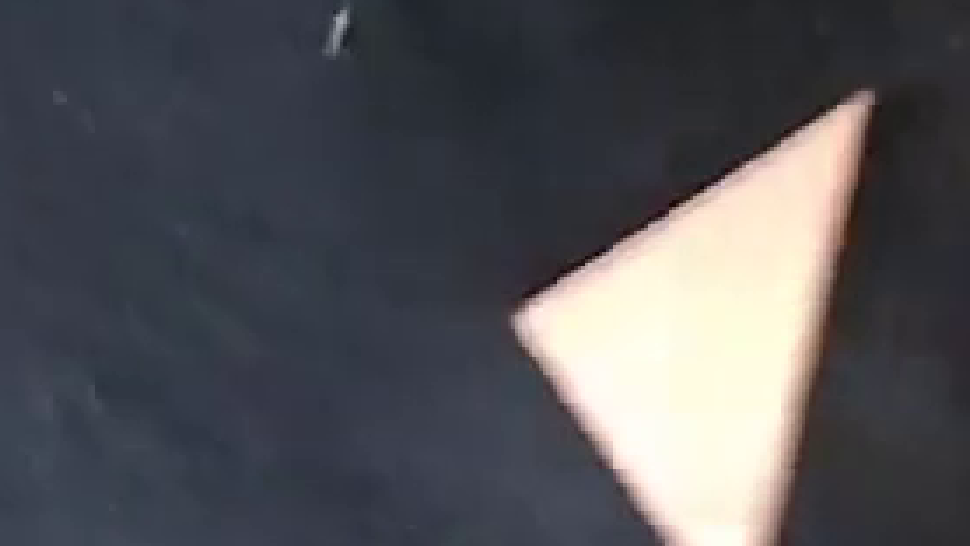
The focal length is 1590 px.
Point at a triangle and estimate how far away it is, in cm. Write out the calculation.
Pixel: (695, 362)
Edge pixels: (526, 303), (814, 366)
Span in pixels = sqrt((814 - 526)^2 + (366 - 303)^2) = 295 px
Real span ≈ 2.6 cm
Distance = focal length * real span / span in pixels = 1590 * 2.6 / 295 = 14.0 cm
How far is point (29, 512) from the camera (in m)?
0.164
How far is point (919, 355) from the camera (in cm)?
13.8
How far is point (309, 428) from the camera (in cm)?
15.3
